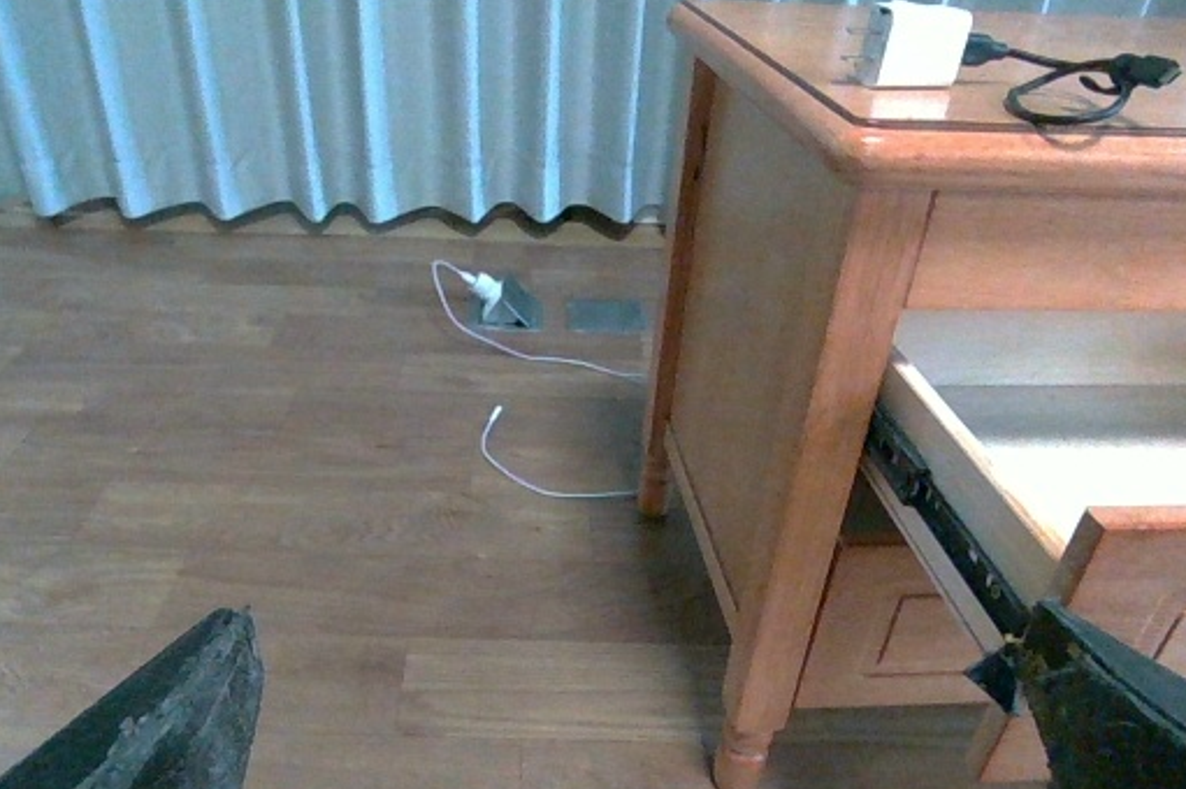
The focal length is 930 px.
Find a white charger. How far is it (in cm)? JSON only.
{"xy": [915, 40], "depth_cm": 44.8}
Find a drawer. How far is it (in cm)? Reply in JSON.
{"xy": [1101, 446], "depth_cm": 56.6}
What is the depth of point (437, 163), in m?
1.680
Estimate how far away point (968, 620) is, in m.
0.422
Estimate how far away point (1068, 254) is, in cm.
45.1
